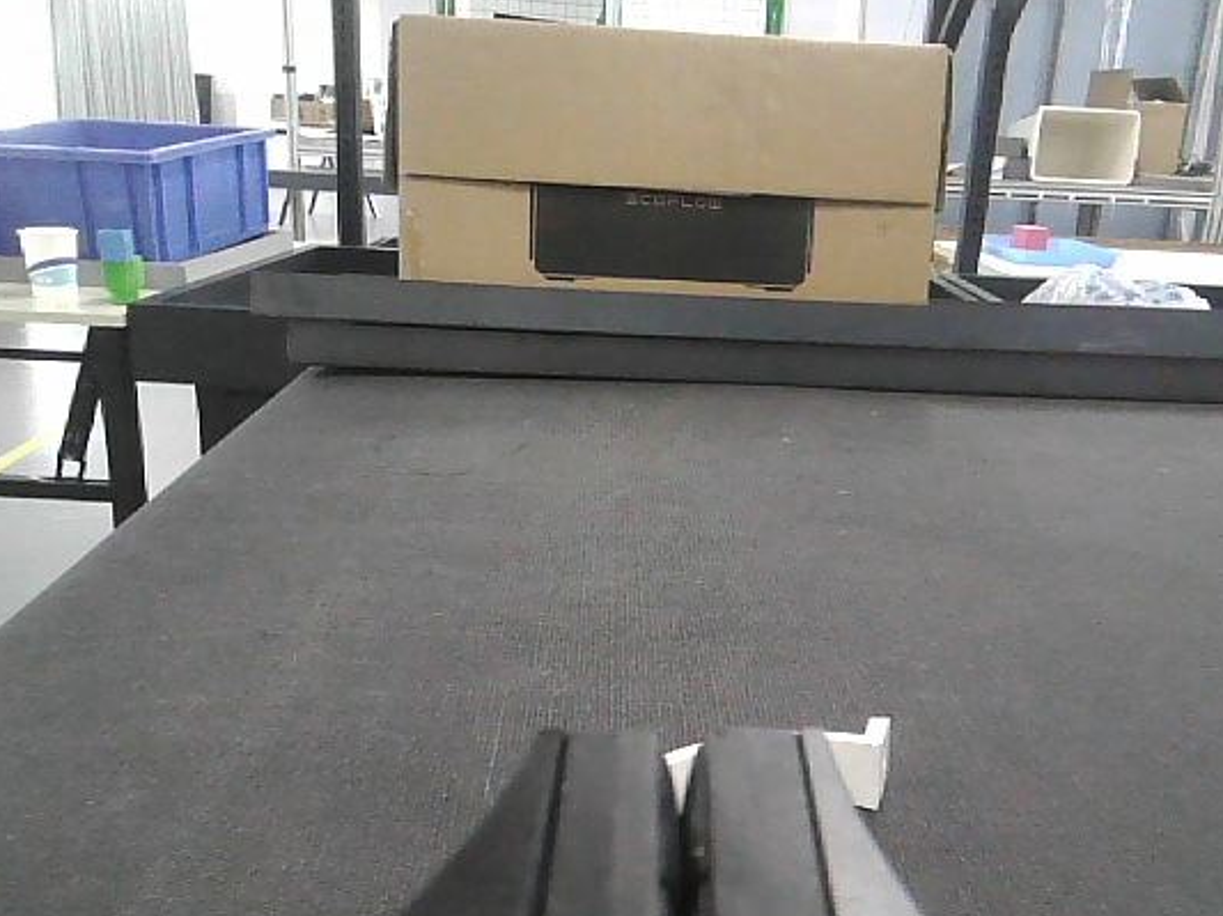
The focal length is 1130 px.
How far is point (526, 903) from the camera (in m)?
0.084
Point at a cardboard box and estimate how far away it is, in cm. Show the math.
Position in the image: (666, 154)
Opposite edges: (398, 147), (942, 174)
Size in pixels = √((942 − 398)² + (174 − 147)²) = 545 px
True size ≈ 45.1 cm
Distance = focal length × true size / size in pixels = 1130 × 45.1 / 545 = 93.5 cm
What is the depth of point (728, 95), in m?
0.923
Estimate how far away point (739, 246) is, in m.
0.956
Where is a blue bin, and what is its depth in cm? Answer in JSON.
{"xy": [113, 187], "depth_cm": 141.6}
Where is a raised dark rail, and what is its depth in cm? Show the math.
Position in the image: (870, 336)
Opposite edges: (835, 386), (838, 303)
Size in pixels = √((838 − 835)² + (386 − 303)²) = 83 px
True size ≈ 7.2 cm
Distance = focal length × true size / size in pixels = 1130 × 7.2 / 83 = 98.0 cm
